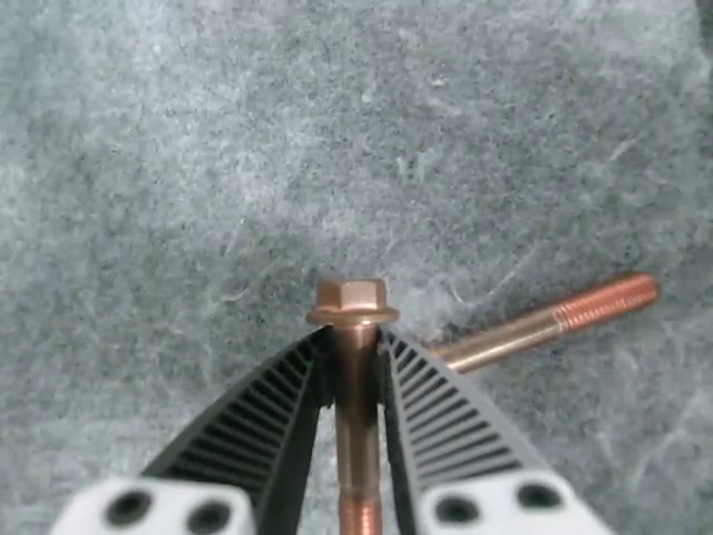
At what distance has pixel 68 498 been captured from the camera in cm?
15.0

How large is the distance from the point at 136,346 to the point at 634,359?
144mm

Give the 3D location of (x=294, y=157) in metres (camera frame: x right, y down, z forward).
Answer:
(-0.018, -0.033, 0.151)

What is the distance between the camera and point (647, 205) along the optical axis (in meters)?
0.144

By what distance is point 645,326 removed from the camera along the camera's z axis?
0.142 meters

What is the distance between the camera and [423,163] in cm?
14.8

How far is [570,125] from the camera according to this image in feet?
0.482

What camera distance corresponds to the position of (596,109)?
0.482 ft

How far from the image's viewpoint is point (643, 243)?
144mm

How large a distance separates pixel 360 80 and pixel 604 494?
0.450 feet

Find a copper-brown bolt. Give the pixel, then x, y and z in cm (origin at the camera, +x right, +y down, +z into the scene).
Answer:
(354, 380), at (0.0, 2.7, 12.2)

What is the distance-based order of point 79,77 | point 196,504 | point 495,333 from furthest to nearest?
point 79,77, point 495,333, point 196,504

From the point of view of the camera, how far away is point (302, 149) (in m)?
0.151

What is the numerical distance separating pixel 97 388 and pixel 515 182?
13.8 cm

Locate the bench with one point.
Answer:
(168, 167)

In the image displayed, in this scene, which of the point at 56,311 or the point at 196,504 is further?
the point at 56,311

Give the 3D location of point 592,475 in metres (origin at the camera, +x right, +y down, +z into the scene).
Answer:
(0.066, 0.058, 0.140)

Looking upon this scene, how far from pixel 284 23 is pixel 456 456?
0.132 metres
